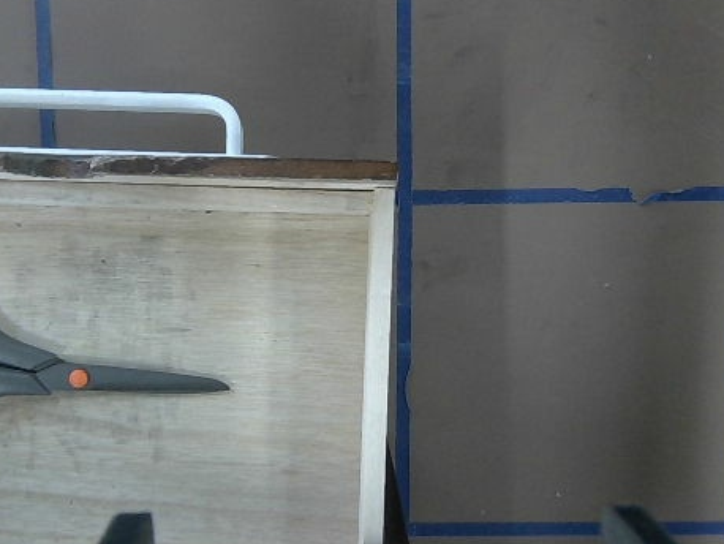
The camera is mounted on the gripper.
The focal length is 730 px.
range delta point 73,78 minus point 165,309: 94 mm
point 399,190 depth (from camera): 504 mm
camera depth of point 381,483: 375 mm
